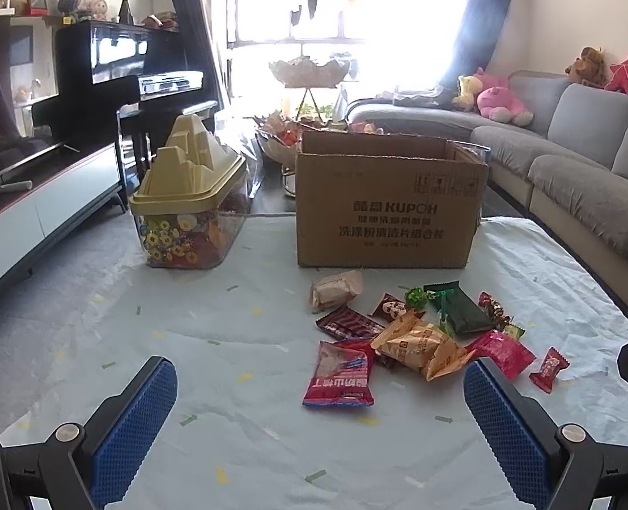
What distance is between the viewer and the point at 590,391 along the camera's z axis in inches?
9.60

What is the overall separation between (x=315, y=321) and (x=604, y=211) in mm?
1030

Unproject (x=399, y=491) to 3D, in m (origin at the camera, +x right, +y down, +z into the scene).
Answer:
(0.058, 0.162, 0.194)

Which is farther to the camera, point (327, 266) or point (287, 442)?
point (327, 266)

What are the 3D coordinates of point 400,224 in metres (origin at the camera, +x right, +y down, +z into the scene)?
(0.104, -0.037, 0.413)

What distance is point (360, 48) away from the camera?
3.752 meters

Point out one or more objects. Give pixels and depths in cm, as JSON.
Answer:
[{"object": "pale cloth-covered desk", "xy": [223, 487], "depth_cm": 19.6}, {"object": "open brown cardboard box", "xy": [390, 204], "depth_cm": 39.9}]

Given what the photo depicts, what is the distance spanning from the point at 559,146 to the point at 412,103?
986 mm

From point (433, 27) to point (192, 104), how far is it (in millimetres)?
2624

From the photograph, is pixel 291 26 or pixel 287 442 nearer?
pixel 287 442

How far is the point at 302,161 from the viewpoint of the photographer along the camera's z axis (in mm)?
376

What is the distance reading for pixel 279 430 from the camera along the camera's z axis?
9.57 inches

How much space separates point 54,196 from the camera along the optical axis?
109.4cm

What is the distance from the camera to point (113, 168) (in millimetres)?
1538

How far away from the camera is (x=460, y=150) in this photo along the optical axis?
45.3 centimetres

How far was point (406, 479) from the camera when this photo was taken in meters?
0.202

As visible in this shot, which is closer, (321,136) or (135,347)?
(135,347)

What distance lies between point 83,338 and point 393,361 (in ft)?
1.070
